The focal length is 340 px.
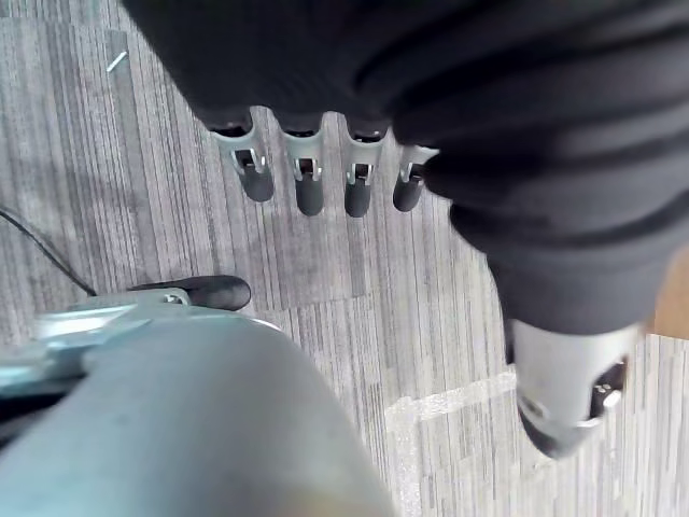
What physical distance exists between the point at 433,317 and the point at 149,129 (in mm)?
650

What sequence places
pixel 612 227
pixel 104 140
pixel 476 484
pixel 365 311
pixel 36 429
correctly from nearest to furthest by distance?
pixel 612 227 → pixel 36 429 → pixel 104 140 → pixel 365 311 → pixel 476 484

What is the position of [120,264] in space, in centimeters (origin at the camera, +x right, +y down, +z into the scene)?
(-35.5, -2.1, 51.4)

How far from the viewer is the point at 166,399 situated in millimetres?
97

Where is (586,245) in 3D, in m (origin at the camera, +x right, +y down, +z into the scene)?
(0.038, -0.005, 0.055)

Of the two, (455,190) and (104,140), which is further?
(104,140)

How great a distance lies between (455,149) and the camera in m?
0.06

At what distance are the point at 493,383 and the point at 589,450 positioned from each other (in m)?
0.59

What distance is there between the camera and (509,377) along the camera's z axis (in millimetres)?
925

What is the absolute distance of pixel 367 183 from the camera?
0.18 m

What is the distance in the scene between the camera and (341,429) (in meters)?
0.12

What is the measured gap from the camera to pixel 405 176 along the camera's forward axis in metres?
0.17

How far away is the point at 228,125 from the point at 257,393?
0.09 metres

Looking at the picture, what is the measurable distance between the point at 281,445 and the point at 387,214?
0.64 meters

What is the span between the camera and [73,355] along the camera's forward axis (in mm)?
118

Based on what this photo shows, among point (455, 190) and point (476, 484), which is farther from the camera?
point (476, 484)

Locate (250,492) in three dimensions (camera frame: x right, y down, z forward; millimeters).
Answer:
(-24, 50, 79)

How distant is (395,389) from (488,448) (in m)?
0.38

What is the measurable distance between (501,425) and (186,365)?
1.00 meters

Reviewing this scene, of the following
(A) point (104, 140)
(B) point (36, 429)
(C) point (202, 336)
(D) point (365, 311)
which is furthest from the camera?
(D) point (365, 311)

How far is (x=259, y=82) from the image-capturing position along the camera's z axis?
0.08 metres

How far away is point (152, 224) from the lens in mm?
529

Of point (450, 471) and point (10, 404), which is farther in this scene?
point (450, 471)
